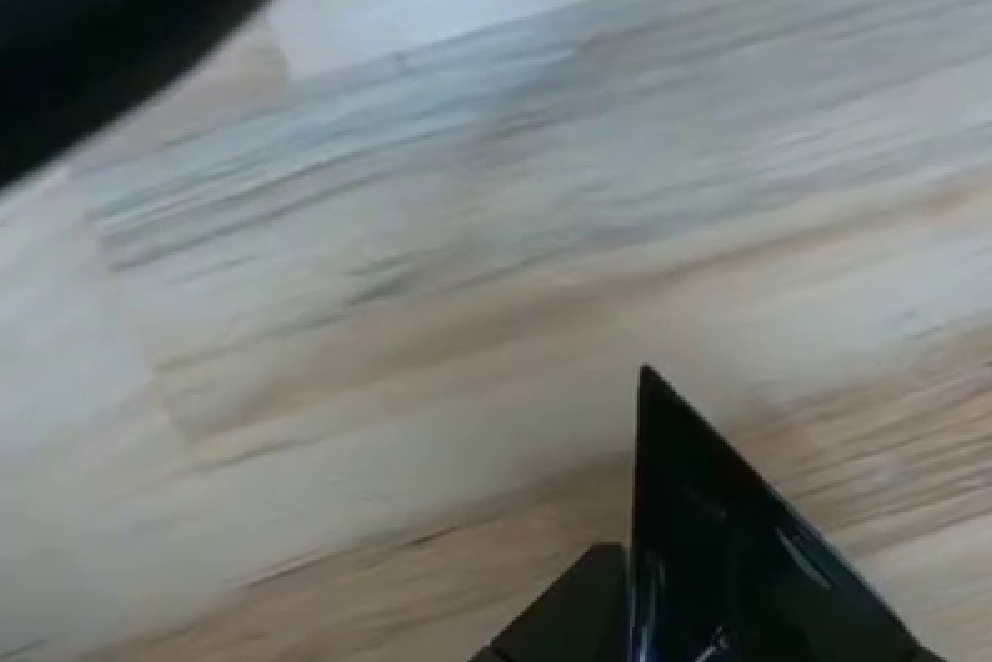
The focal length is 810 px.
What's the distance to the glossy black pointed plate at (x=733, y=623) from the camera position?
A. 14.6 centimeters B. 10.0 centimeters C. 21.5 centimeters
B
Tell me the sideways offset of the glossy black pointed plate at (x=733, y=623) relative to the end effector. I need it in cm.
0.5 centimeters to the right
